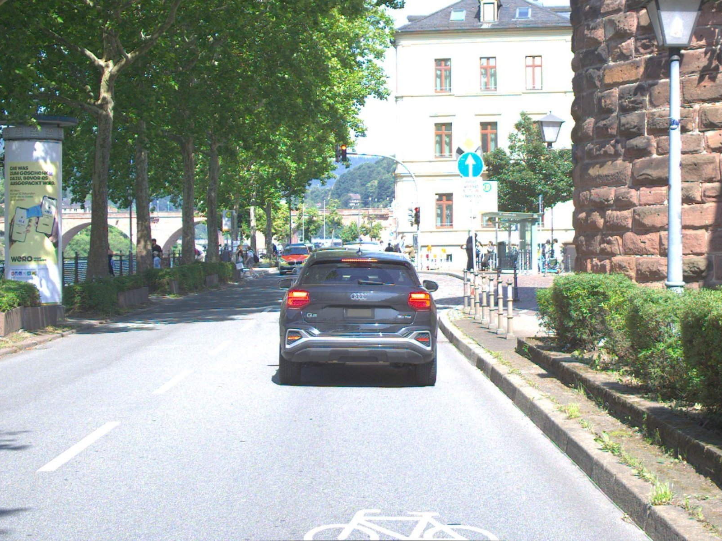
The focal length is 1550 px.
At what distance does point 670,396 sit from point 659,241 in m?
15.0

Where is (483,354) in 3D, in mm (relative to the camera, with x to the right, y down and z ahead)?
(1731, 1173, 21734)

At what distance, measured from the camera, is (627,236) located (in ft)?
89.8

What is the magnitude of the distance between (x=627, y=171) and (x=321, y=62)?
2257cm

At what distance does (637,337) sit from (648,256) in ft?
47.4

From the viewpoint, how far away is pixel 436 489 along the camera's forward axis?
10.0 metres

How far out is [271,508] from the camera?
9251 millimetres

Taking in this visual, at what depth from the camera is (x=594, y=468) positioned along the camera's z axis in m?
10.8

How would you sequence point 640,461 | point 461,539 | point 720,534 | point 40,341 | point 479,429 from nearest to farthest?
point 720,534
point 461,539
point 640,461
point 479,429
point 40,341

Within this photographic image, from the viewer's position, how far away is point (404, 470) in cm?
1090

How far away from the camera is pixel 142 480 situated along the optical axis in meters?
10.2

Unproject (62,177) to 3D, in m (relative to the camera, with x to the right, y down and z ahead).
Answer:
(-6.27, -1.94, 32.50)

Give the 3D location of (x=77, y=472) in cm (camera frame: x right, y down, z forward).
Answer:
(-193, 136, 1053)

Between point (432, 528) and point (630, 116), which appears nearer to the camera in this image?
point (432, 528)

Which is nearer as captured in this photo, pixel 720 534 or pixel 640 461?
pixel 720 534

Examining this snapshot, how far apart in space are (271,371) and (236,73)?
42.0m

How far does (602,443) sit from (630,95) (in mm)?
16908

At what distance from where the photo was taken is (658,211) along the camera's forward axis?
26.7 m

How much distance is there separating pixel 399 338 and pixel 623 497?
722 cm

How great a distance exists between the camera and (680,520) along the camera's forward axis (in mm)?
8036

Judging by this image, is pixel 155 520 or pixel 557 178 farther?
pixel 557 178

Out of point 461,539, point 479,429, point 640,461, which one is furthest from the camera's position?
point 479,429

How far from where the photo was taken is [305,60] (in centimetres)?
4835
